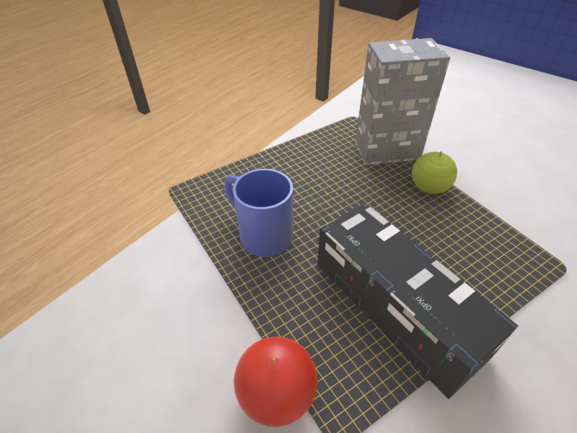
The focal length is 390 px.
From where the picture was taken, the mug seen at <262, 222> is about 18.4 inches away.
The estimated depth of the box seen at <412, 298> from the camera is 15.3 inches.
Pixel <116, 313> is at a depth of 18.2 inches.
